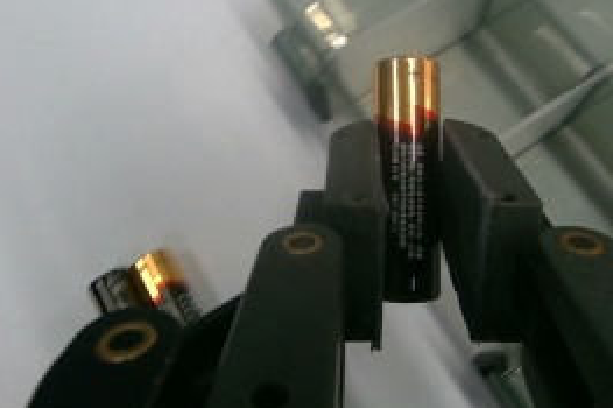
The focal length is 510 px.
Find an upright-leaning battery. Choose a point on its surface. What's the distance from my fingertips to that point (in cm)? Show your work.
Where the fingertips would meet: pixel (400, 171), depth ≈ 11.2 cm
Upright-leaning battery: pixel (406, 75), depth ≈ 9.0 cm
Ahead = object depth - fingertip depth = 9.0 - 11.2 = -2.2 cm
Right of the fingertips ≈ -0.1 cm
Down from the fingertips ≈ -1.8 cm
Total distance = √(ahead² + right² + down²) = √((-2.2)² + (-0.1)² + (-1.8)²) = 2.8 cm
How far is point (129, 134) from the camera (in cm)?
19.4
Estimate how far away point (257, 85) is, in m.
0.197
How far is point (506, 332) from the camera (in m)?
0.072
